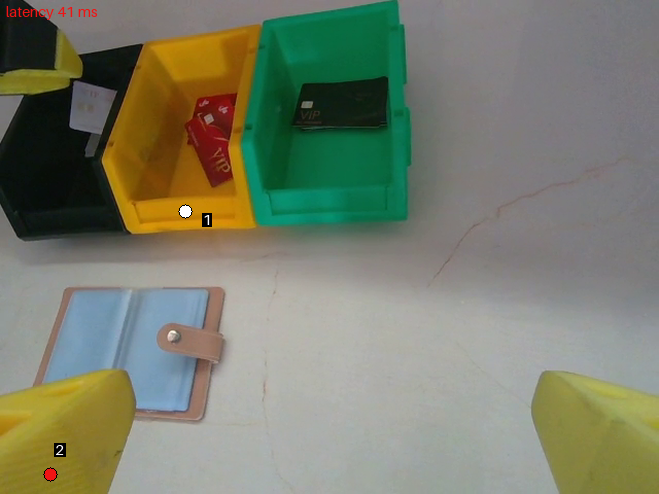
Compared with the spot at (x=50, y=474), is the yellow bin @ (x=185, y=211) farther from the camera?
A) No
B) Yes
B)
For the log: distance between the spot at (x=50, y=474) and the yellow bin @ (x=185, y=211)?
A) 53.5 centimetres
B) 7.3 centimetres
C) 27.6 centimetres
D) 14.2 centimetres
C)
